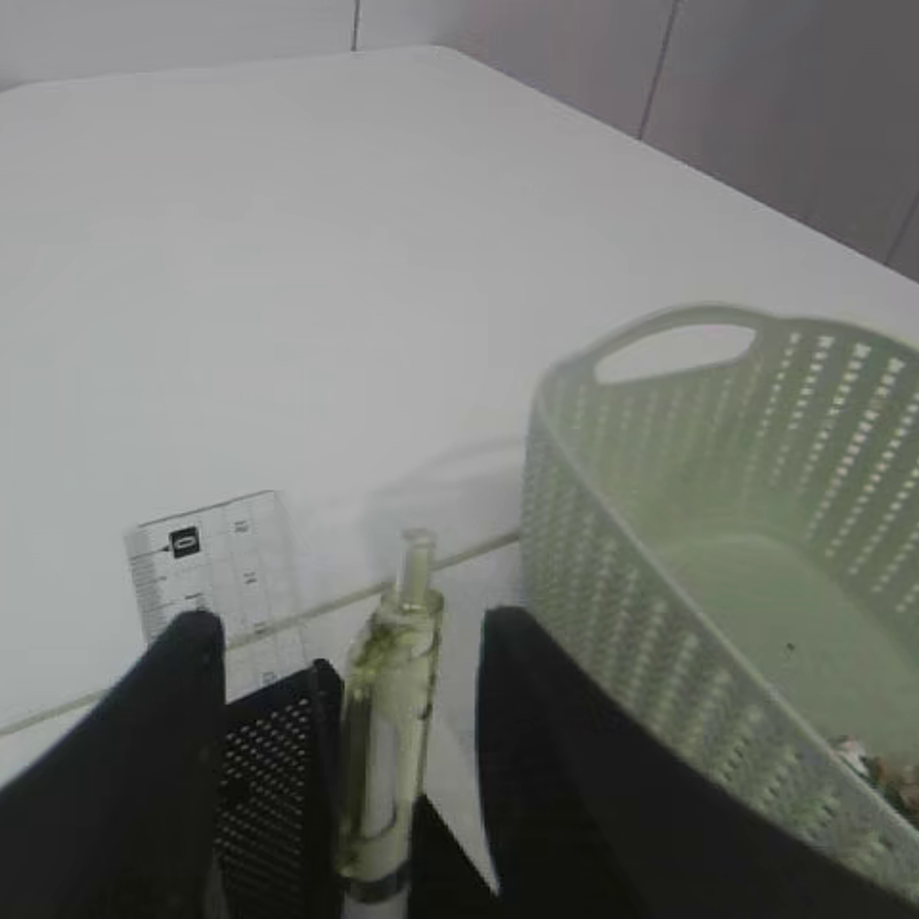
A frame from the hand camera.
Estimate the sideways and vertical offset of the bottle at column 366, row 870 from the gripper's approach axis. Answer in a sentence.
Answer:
It's 0.003 m to the right and 0.058 m down in the gripper's frame.
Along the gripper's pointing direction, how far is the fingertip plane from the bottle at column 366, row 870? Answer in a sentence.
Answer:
The forward distance from the fingertips along the approach axis to the bottle at column 366, row 870 is 0.026 m.
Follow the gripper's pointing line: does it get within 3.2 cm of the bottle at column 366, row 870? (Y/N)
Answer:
N.
